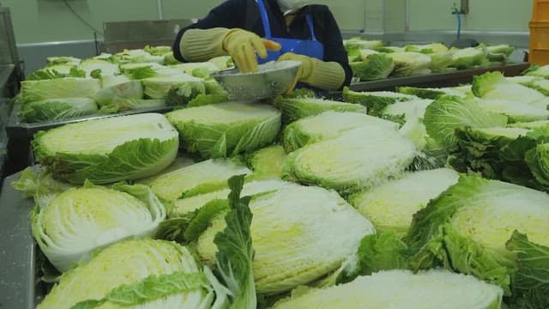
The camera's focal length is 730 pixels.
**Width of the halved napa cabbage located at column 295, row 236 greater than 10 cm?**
yes

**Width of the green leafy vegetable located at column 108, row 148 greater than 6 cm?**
yes

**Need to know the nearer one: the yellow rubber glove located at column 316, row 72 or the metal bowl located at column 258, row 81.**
metal bowl

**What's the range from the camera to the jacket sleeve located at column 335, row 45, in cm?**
245.9

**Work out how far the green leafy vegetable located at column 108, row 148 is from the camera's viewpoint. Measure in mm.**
1610

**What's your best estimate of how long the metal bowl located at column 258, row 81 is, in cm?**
18.7

